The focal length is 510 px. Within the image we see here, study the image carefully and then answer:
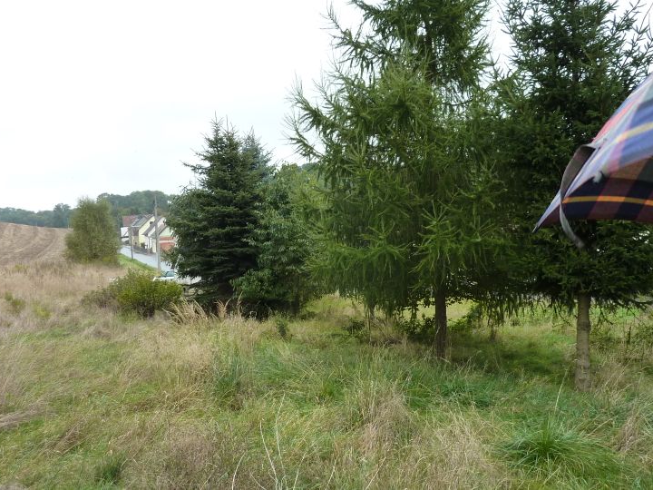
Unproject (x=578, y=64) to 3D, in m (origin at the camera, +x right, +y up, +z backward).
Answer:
(3.00, 2.15, -5.82)

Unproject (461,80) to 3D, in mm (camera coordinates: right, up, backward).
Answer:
(2224, 2715, -8185)

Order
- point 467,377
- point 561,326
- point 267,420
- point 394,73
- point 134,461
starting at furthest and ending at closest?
point 561,326, point 394,73, point 467,377, point 267,420, point 134,461

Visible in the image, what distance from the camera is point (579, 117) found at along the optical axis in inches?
234

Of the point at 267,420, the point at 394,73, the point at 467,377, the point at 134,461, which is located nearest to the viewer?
the point at 134,461

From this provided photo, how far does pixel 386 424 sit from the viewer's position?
13.0ft

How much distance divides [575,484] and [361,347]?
5.40 m

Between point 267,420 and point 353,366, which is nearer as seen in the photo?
point 267,420

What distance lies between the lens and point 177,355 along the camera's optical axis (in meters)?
6.56

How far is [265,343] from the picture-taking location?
8711mm

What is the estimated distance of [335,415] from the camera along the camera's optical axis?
4.45 metres

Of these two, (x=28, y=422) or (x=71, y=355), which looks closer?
(x=28, y=422)

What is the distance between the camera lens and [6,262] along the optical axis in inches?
1114

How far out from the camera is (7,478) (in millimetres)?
3644

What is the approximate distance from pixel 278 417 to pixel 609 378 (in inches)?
165

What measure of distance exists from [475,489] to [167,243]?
67.5m

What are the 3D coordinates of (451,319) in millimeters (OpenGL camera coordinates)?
(2802, -1678, -11150)

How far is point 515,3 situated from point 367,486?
610cm

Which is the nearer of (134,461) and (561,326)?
(134,461)

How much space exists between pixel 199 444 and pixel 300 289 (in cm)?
1088

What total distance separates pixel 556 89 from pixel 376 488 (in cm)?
508

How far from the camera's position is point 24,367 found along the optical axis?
20.9 ft

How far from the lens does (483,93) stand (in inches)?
266
